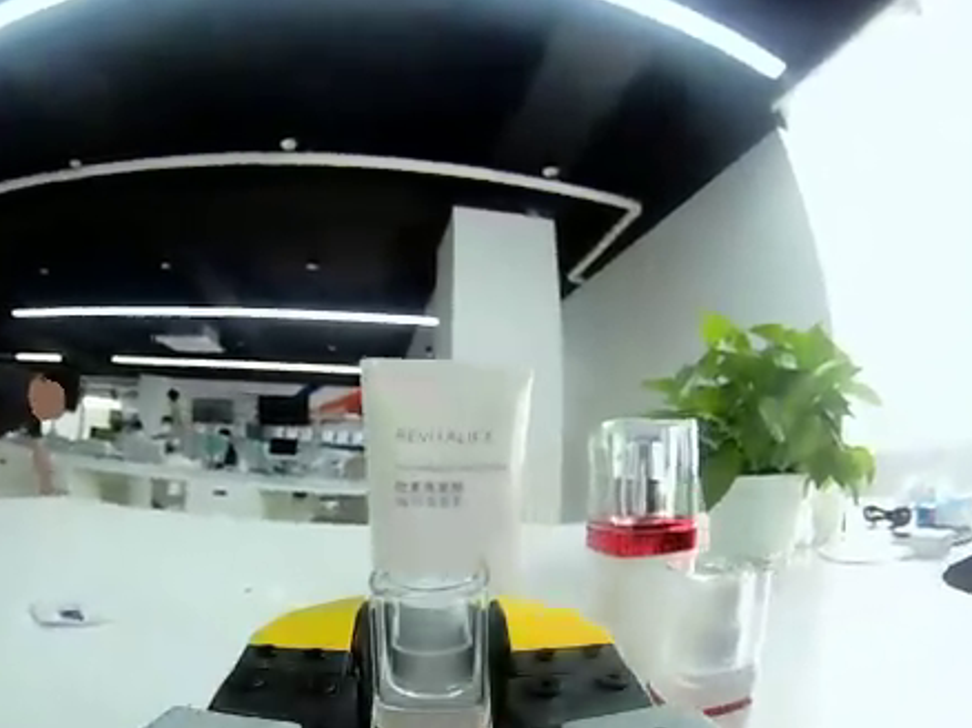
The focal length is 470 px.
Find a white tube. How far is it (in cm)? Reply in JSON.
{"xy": [449, 420], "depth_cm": 15.2}
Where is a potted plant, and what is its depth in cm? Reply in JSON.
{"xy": [768, 393], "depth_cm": 48.1}
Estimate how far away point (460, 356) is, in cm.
287.5
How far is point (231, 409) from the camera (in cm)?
490.7
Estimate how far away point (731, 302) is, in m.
2.101
